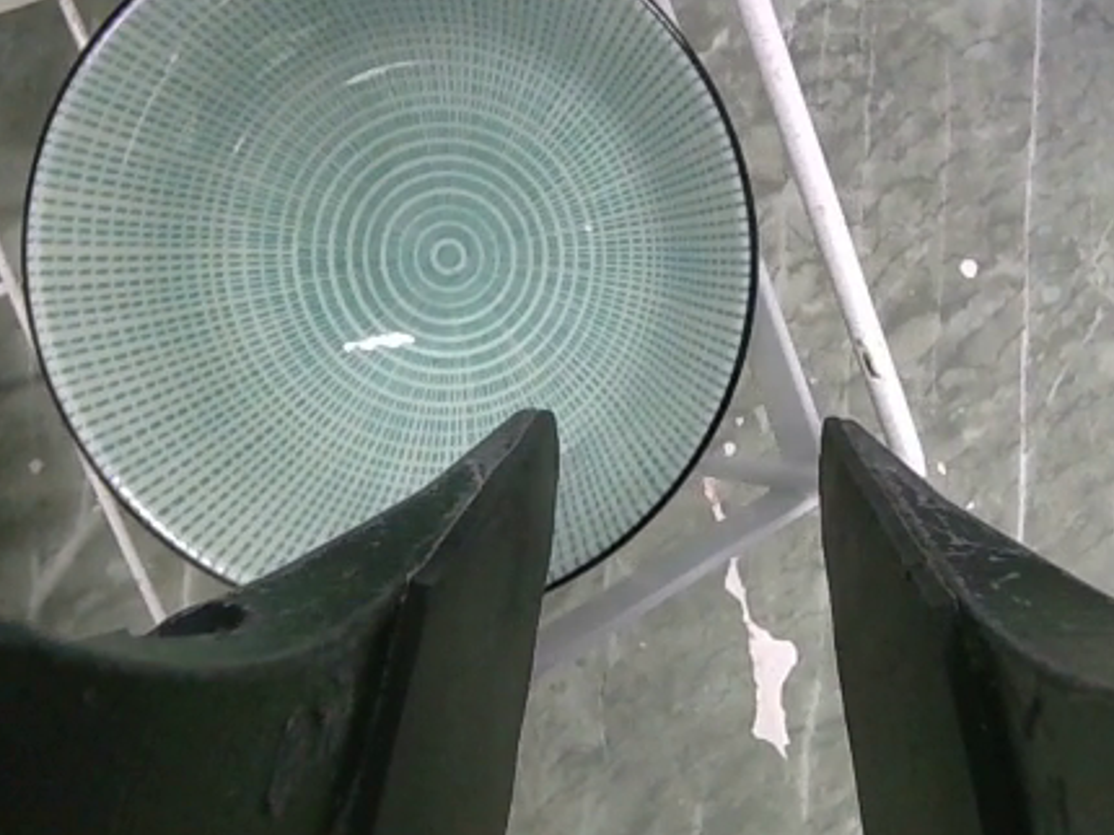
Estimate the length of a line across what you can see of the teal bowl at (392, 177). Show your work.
True size ≈ 11.0 cm
Opposite edges: (24, 237), (755, 237)
Size in the image = 755 - 24 = 731 px
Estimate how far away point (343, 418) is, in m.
0.18
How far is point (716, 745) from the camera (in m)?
0.29
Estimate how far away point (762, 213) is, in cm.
30.8
